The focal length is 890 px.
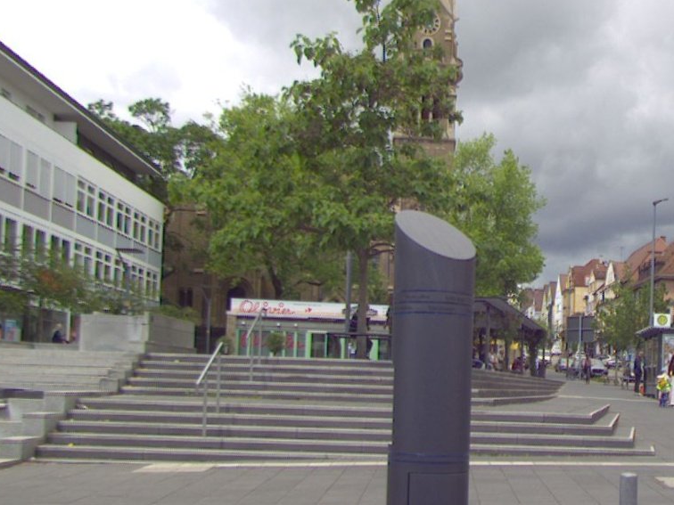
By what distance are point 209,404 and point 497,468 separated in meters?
4.96

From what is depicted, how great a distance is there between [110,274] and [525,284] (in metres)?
29.5

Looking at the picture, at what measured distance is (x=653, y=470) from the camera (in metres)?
10.6

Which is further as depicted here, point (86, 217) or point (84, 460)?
point (86, 217)

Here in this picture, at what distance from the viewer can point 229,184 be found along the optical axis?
65.7ft

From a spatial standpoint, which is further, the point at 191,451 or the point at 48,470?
the point at 191,451

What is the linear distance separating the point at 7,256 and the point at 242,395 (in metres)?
30.9

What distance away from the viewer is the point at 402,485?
9.69 m

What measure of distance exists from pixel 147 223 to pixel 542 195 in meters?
29.1

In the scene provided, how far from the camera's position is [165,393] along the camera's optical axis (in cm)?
1596

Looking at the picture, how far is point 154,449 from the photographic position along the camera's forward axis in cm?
1280

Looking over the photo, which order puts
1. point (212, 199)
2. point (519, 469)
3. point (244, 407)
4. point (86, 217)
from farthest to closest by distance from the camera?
point (86, 217), point (212, 199), point (244, 407), point (519, 469)

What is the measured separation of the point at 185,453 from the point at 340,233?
543 cm

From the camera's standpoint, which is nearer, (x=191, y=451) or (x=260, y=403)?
(x=191, y=451)

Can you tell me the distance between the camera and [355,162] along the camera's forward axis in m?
17.4

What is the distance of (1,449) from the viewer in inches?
490

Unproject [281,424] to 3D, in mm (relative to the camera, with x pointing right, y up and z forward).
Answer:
(-811, -2497, 13522)

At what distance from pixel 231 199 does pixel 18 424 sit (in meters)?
7.09

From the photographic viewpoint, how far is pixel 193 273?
7965cm

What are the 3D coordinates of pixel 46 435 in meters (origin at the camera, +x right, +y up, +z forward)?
(-4.01, -2.52, 13.16)

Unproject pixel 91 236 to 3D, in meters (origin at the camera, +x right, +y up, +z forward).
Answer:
(-13.45, 0.68, 53.44)

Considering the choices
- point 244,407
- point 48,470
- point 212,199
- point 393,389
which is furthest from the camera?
point 212,199

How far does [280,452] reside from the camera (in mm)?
12474
